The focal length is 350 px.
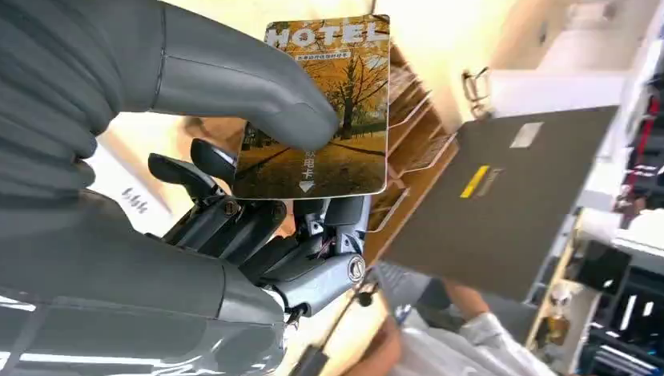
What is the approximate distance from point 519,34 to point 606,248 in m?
2.548

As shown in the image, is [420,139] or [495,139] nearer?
[420,139]

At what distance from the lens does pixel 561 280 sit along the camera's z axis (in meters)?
2.430

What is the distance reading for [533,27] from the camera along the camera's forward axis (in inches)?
33.50

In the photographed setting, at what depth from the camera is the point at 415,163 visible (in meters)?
0.346

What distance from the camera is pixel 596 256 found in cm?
255.8

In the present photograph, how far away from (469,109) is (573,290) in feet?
7.880

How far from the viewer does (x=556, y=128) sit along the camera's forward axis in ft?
1.680

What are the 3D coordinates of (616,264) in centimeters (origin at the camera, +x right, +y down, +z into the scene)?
(205.2, 55.5, 246.0)

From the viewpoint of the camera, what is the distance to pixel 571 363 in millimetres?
2233

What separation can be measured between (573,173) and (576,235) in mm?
2694

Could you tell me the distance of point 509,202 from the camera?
0.452 metres

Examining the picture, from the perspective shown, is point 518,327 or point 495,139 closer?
point 495,139

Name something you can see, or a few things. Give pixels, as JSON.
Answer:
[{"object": "card", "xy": [358, 128]}]

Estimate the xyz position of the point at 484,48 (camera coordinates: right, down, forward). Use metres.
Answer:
(0.302, -0.275, 0.680)

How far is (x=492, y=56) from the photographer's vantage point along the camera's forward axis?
2.363 feet

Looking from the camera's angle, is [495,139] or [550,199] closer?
[550,199]

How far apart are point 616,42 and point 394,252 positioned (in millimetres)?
921
